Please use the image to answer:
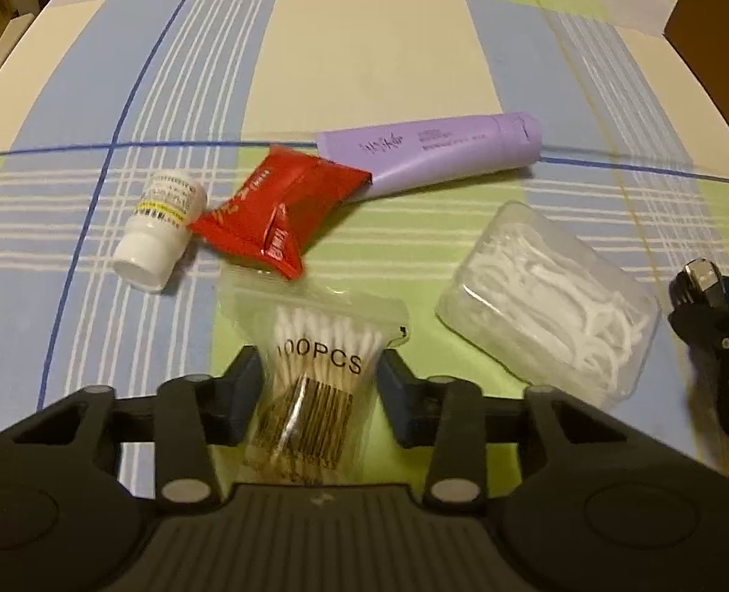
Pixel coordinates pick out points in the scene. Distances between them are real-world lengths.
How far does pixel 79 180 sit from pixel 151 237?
81 mm

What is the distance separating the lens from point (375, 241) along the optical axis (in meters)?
0.201

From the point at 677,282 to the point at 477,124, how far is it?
0.131m

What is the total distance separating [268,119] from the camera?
0.226 m

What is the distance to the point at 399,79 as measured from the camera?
24.8 cm

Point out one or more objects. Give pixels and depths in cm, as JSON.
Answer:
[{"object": "small bottle", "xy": [162, 228], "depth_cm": 16.7}, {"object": "cotton swab bag", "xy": [319, 351], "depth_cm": 14.4}, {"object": "tube", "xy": [433, 151], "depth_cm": 20.7}, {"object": "foil packet", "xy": [285, 215], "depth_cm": 17.2}, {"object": "table", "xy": [365, 61], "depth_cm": 25.2}]

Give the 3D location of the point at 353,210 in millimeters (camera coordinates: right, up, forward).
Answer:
(-5, 39, 207)

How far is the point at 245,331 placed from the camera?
0.547ft

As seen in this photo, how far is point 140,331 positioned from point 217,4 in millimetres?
245

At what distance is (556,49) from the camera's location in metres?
0.282

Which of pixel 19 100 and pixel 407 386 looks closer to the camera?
pixel 407 386

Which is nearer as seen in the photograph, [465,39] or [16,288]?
[16,288]

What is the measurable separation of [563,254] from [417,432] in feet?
0.372

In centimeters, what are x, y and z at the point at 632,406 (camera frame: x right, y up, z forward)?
(11.9, -5.1, 17.6)

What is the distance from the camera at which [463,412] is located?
0.300ft

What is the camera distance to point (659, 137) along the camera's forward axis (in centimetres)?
25.6

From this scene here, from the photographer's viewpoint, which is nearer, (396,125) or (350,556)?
(350,556)

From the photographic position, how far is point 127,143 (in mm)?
211
